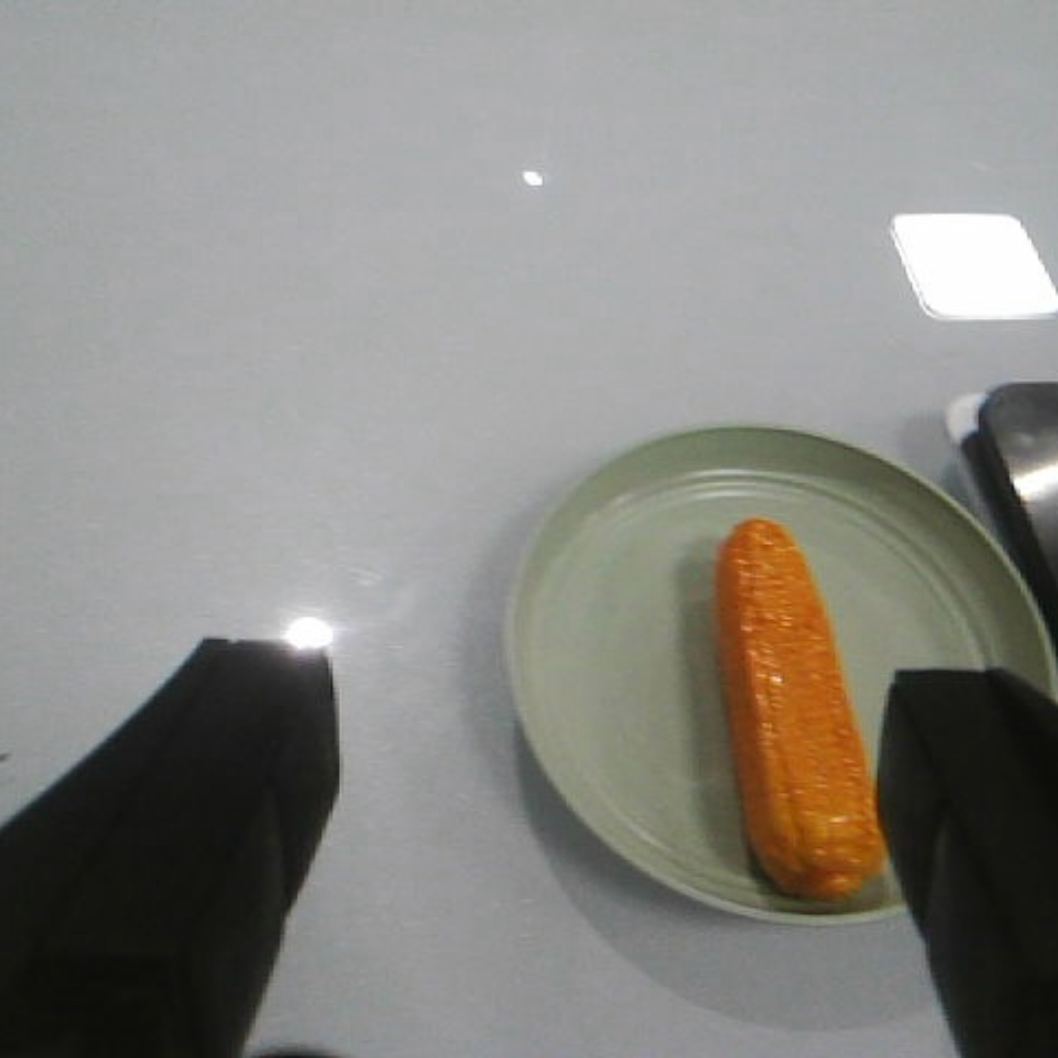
Operator: What 3D move in camera directions (left/right, up/down, forward/back) takes the plate near column 611, row 644 to the position of the corn near column 799, row 750?
[A] 59 mm left, 25 mm up, 50 mm back [B] 59 mm right, 25 mm down, 50 mm back [C] 59 mm right, 25 mm up, 50 mm back [D] 59 mm left, 25 mm down, 50 mm back
Robot: [B] 59 mm right, 25 mm down, 50 mm back
Operator: Is the 70 mm opening of the gripper wide enough for the corn near column 799, row 750?
[A] Yes [B] No
Robot: [A] Yes
